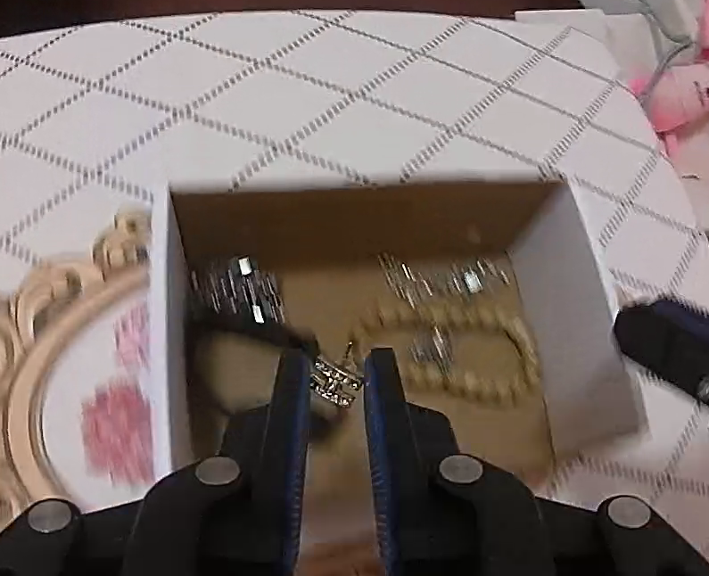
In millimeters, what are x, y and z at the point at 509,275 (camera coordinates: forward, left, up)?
(284, -82, 5)

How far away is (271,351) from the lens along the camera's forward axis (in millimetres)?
247

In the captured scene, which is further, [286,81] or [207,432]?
[286,81]

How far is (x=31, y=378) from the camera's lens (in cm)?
22.2

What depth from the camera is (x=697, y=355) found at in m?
0.125

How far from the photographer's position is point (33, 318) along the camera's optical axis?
23.2 centimetres

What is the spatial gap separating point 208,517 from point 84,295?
0.204 meters

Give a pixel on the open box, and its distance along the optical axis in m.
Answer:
(586, 319), 0.224 m

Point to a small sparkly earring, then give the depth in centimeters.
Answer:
[340, 380], 23.7 centimeters

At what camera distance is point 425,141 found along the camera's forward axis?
1.026 ft

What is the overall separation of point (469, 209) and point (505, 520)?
18.7 centimetres

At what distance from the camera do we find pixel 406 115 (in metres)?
0.319

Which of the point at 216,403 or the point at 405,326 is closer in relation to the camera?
the point at 216,403

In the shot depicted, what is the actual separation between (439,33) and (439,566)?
1.189 feet

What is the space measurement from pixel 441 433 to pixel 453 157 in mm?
245

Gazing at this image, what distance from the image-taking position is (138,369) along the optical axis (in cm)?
23.5

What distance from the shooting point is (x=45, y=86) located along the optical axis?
28.2 cm

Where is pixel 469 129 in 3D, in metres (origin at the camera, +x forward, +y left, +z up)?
(0.323, -0.072, 0.096)

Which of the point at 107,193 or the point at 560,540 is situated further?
the point at 107,193
